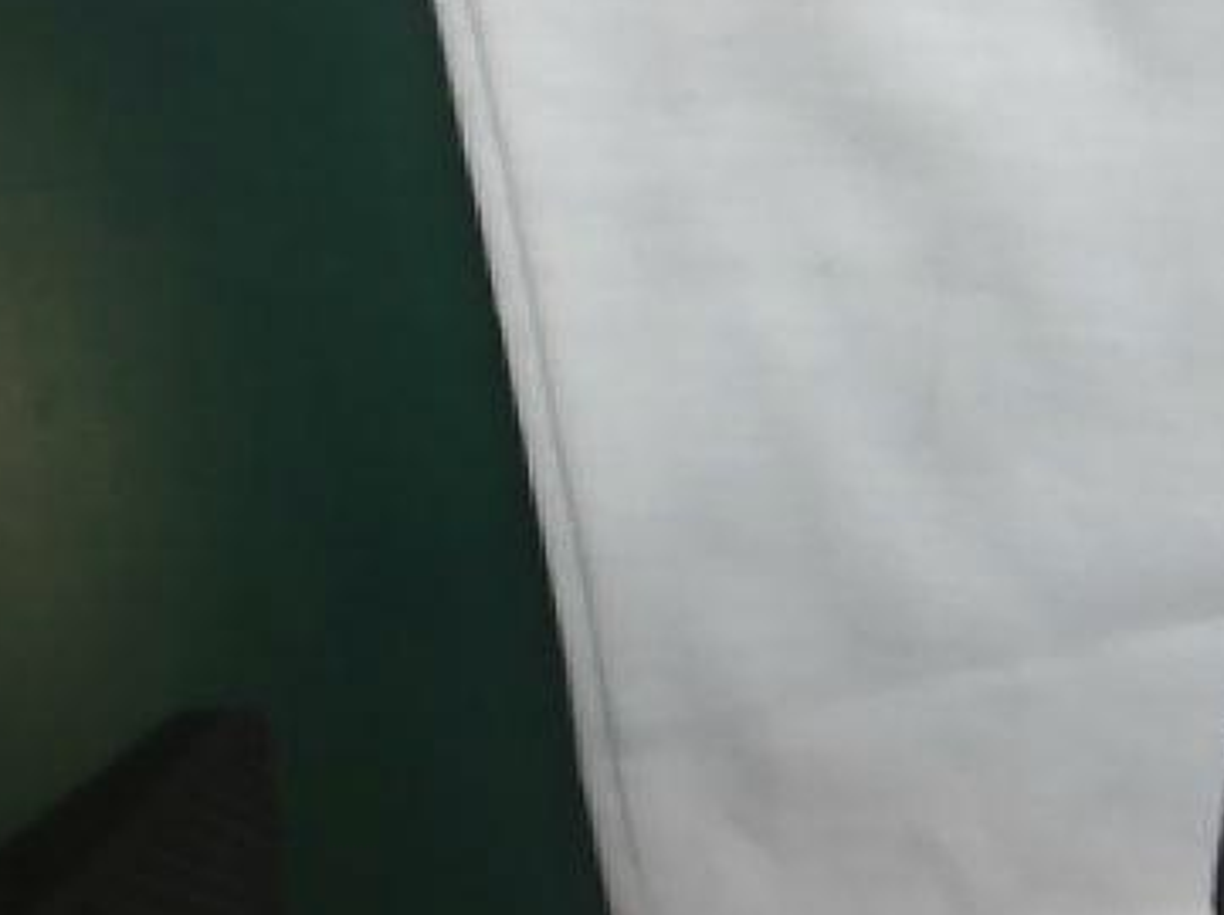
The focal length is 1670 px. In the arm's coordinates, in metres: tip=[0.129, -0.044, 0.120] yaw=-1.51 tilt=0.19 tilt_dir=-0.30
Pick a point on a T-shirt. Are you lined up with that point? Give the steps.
T-shirt: pixel (1168, 266)
Going straight down, the gripper lands at: (726, 613)
Gap right in the picture ≈ 0.046 m
Gap up in the picture ≈ 0.033 m
Picture right, in the arm's axes = (cos(yaw), sin(yaw)) = (cos(-1.51), sin(-1.51)) = (0.061, -0.998)
Picture up, in the arm's axes = (-sin(yaw), cos(yaw)) = (0.998, 0.061)
Move = gap right × picture right + gap up × picture up = 0.046 × (0.061, -0.998) + 0.033 × (0.998, 0.061) = (0.036, -0.044) m
Goal = tip + move = (0.129, -0.044) + (0.036, -0.044) = (0.165, -0.088) m
Length of the move = √(0.036² + (-0.044)²) = 0.057 m
Lined up (within 0.02 m)? 0.057 ≥ 0.02, so no
